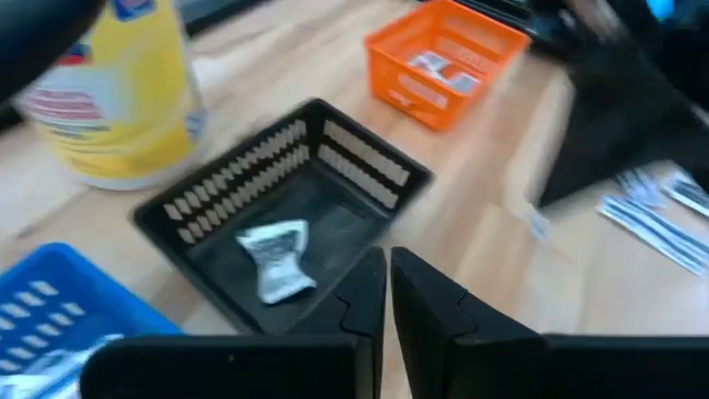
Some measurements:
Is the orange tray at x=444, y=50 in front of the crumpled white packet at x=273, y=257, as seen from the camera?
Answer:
Nope.
